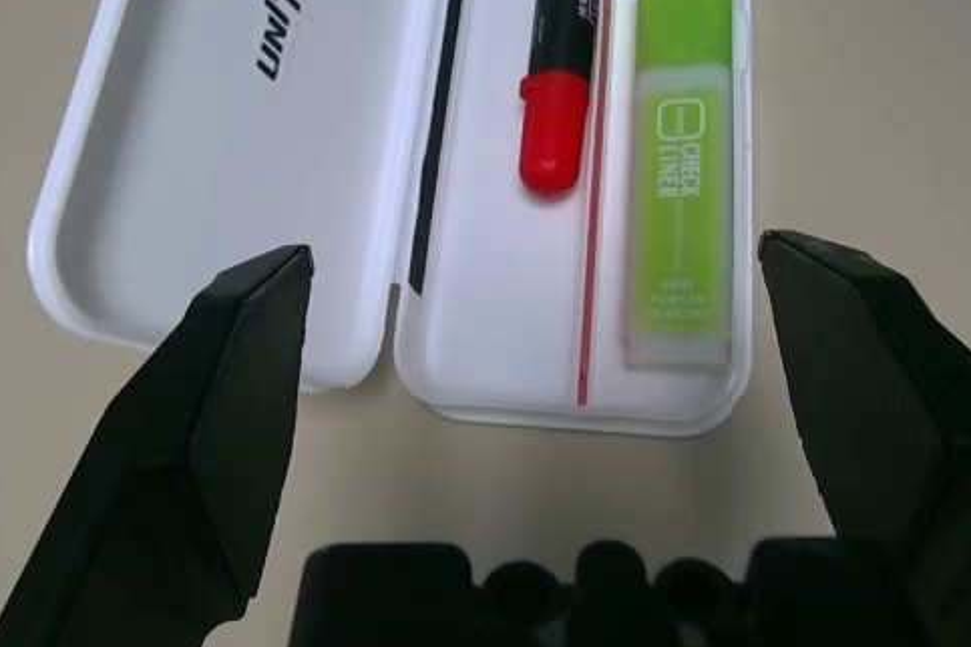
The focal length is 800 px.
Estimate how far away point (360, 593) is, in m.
0.063
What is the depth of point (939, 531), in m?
0.076
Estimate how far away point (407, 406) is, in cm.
20.7
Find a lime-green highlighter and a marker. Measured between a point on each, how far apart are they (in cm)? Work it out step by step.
Lime-green highlighter: pixel (682, 165), depth ≈ 20.1 cm
Marker: pixel (557, 85), depth ≈ 21.6 cm
Offset in the image plane ≈ 3.8 cm
Depth offset = 21.6 - 20.1 = 1.5 cm
Total distance = √(offset in the image plane² + depth offset²) = √(3.8² + 1.5²) = 4.1 cm
